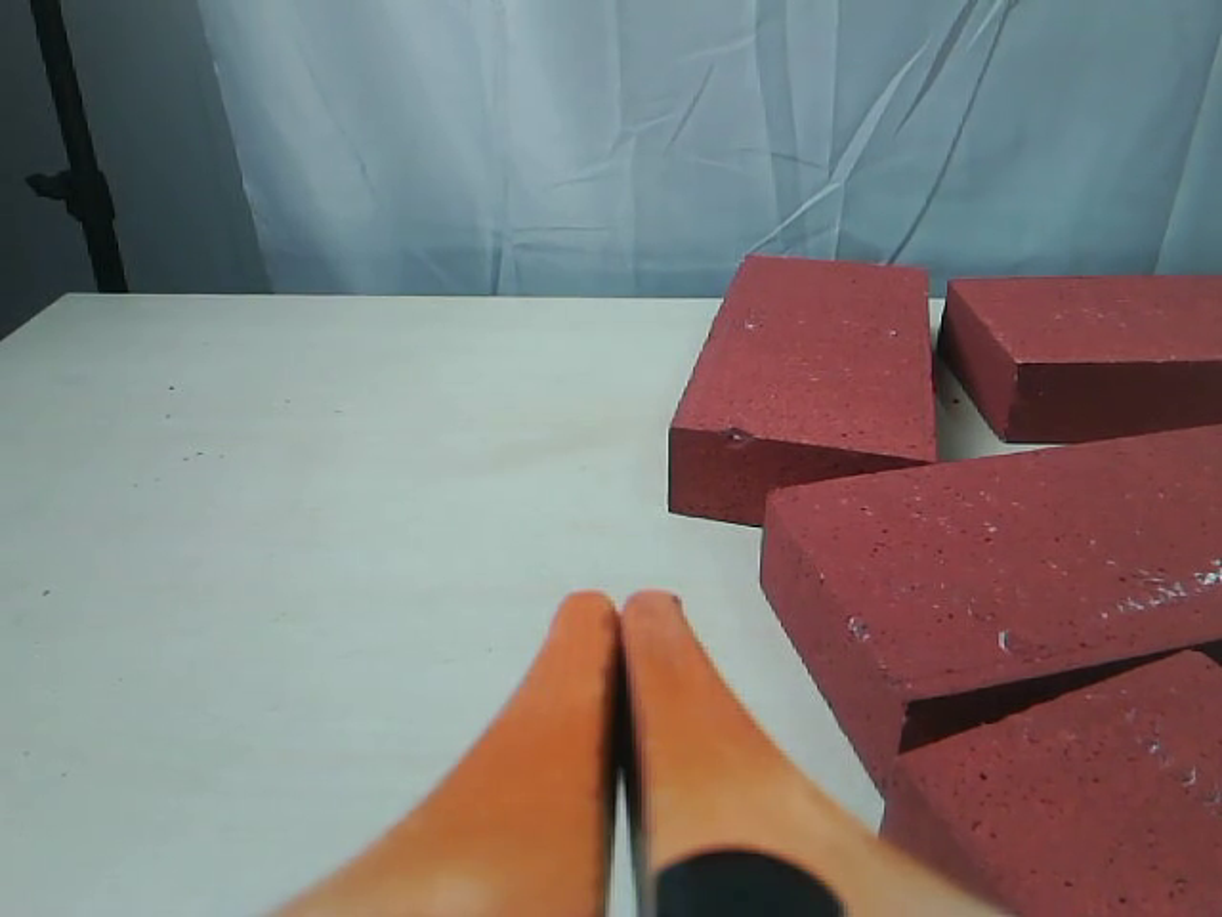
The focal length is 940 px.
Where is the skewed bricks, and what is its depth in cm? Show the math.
Position in the image: (810, 383)
Edges: (684, 390), (932, 390)
Apparent span = 932 − 684 = 248 px
Real span ≈ 12.2 cm
Depth = focal length × real span / apparent span = 940 × 12.2 / 248 = 46.2 cm
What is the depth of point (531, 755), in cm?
7.9
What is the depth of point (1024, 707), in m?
0.301
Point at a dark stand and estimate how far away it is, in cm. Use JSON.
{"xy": [84, 193], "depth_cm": 71.9}
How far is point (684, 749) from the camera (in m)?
0.079
